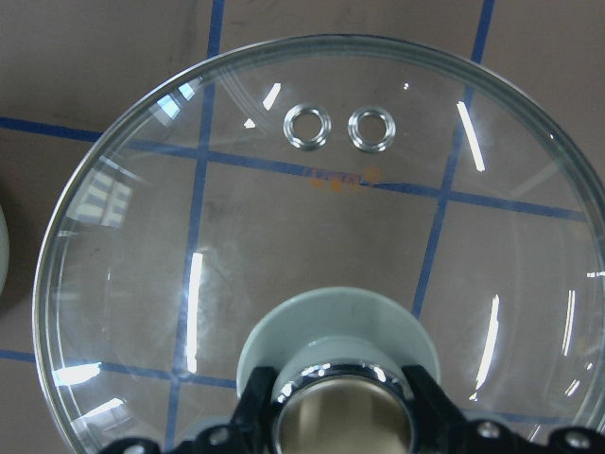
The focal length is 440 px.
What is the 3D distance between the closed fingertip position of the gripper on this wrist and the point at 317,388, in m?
0.04

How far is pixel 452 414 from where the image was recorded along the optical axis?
0.12m

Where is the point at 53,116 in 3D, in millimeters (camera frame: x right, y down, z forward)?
(-233, -98, 398)

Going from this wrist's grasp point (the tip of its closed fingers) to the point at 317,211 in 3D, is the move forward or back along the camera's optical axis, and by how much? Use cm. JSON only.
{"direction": "forward", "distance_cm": 20.9}

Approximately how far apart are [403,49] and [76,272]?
5.63 inches

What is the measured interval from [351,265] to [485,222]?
0.12m

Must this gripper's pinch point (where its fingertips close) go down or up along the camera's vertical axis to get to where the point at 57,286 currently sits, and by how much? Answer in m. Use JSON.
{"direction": "up", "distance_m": 0.038}

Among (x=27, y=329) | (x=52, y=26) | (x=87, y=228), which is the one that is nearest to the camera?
(x=87, y=228)

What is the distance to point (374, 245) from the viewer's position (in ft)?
1.37

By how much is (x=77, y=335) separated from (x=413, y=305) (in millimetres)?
345

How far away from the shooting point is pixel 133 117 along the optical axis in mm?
148

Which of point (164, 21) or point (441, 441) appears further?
point (164, 21)

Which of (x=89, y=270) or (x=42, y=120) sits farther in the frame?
(x=42, y=120)

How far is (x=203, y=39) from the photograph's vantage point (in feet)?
1.27

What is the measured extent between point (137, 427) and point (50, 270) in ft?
0.27

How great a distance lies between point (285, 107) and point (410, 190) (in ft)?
0.69

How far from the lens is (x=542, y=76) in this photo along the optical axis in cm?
40.4

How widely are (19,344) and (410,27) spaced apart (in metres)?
0.49

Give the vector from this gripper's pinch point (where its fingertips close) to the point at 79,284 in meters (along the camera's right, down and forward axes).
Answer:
(-0.100, -0.037, 0.011)

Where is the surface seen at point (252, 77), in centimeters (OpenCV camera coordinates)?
(-2.1, -5.5, 16.2)

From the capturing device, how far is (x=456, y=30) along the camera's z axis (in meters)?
0.39

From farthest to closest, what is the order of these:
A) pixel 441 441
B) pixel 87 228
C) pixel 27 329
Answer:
pixel 27 329, pixel 87 228, pixel 441 441

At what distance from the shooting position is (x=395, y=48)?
0.14 meters

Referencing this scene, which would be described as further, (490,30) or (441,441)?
(490,30)

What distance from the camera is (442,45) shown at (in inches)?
15.55

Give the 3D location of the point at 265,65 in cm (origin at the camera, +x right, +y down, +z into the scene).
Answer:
(-1.5, -5.6, 15.4)

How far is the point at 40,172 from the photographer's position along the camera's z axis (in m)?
0.41
